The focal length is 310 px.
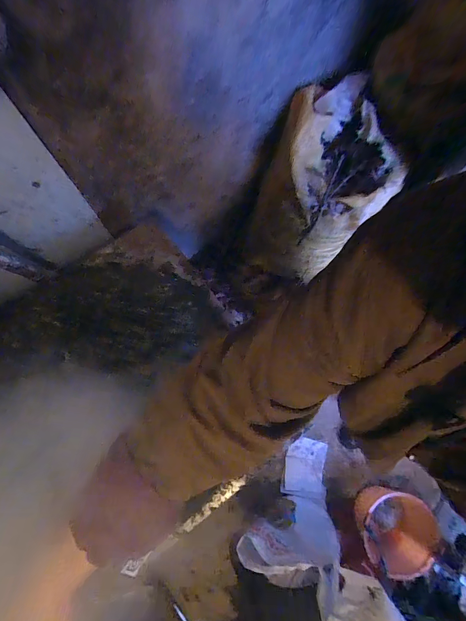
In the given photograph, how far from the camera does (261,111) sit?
0.948 m

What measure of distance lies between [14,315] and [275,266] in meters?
0.915

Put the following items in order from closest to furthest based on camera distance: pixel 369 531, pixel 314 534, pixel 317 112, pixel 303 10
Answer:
pixel 303 10
pixel 317 112
pixel 314 534
pixel 369 531

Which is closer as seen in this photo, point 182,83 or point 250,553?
point 182,83

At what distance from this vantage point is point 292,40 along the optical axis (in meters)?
0.770

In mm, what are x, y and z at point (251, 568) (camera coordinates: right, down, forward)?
(46, 640, 765)

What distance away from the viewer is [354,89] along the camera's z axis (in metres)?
0.886

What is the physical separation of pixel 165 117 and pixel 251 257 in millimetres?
634

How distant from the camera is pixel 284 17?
675 millimetres

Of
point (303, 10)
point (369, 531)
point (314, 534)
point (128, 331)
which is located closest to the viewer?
point (128, 331)

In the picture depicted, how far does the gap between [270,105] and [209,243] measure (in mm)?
518

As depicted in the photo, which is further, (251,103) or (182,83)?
(251,103)

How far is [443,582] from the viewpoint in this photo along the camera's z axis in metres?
1.164

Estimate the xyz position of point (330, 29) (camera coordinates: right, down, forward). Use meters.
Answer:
(0.271, -0.783, 0.860)

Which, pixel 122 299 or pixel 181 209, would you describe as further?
pixel 181 209

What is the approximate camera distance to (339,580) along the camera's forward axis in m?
0.742

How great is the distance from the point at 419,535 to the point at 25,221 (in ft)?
5.149

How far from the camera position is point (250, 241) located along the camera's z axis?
1.187 meters

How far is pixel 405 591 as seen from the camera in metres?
1.254

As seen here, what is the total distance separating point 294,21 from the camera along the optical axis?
72.6 centimetres

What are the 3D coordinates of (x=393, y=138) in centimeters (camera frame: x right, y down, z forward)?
(48.0, -51.3, 92.2)

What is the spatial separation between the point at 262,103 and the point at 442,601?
1949 millimetres

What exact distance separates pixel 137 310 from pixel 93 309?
90 millimetres
